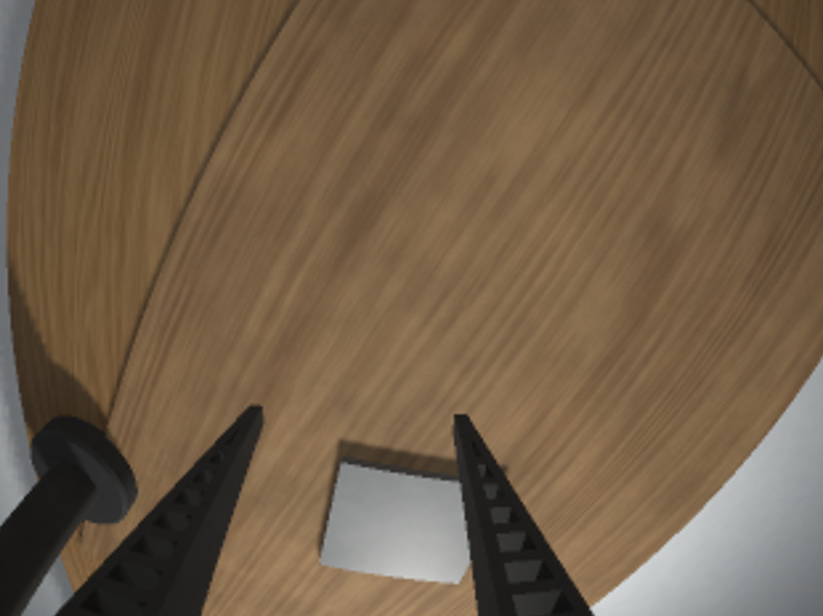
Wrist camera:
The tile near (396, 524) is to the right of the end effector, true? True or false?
True.
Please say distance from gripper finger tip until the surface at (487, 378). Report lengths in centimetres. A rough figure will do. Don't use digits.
Twelve centimetres.
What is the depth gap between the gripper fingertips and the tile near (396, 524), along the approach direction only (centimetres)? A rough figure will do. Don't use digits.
Nine centimetres.
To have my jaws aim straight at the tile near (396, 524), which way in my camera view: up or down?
Down.
